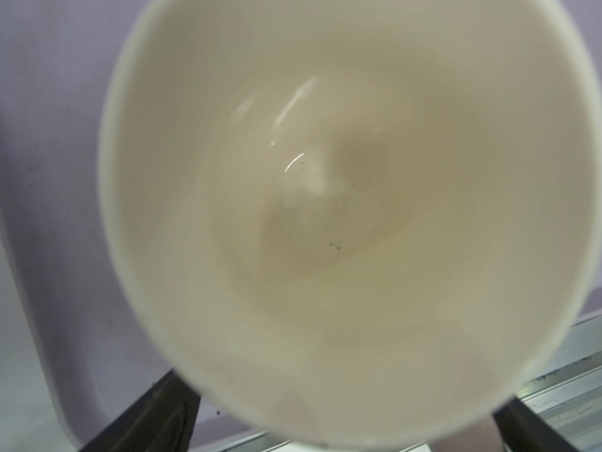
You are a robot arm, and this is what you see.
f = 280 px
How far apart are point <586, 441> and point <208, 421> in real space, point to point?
221 millimetres
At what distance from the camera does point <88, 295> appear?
148 millimetres
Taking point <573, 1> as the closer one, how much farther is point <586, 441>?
21 millimetres
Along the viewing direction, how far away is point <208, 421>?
151 millimetres
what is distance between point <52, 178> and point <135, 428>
127 millimetres
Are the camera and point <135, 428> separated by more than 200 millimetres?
no
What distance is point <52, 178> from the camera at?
144 millimetres
